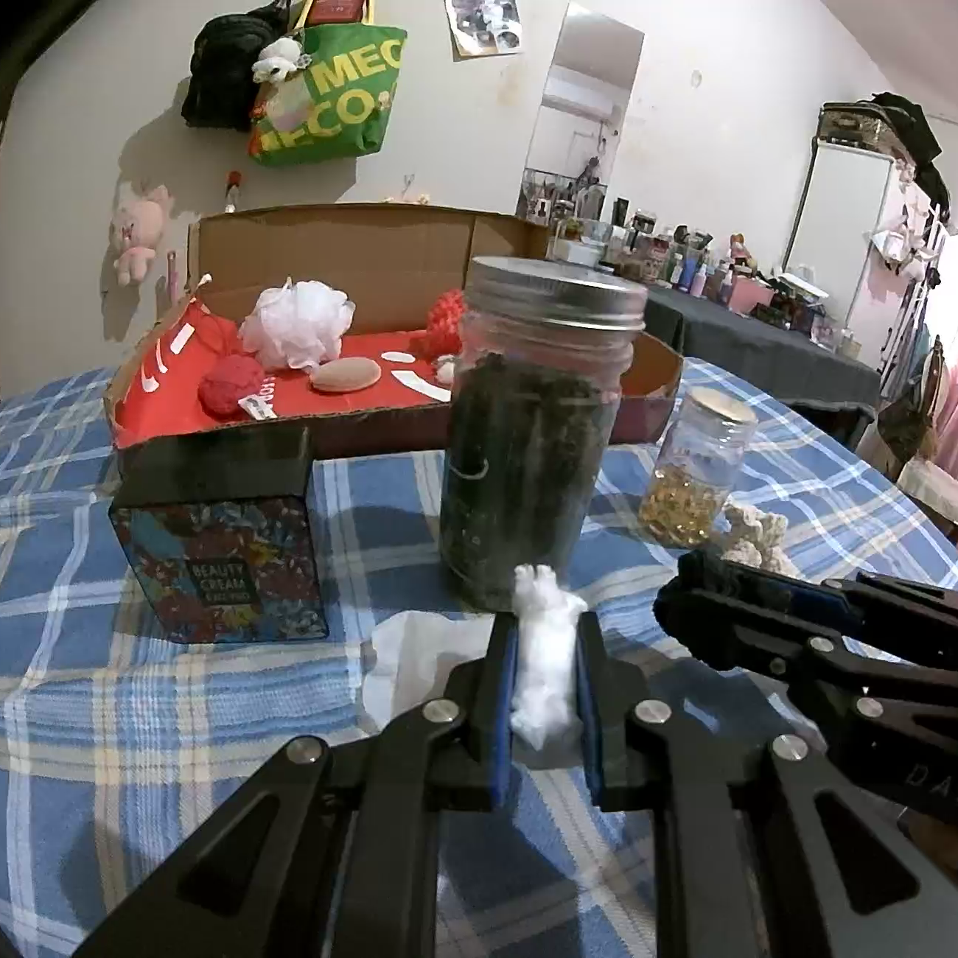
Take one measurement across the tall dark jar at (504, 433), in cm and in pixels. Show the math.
Real size: about 5.3 cm
Edges: (449, 426), (605, 446)
Size in the image = sqrt((605 - 449)^2 + (446 - 426)^2) = 157 px
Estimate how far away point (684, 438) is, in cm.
21.4
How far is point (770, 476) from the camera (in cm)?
33.7
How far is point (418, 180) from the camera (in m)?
0.95
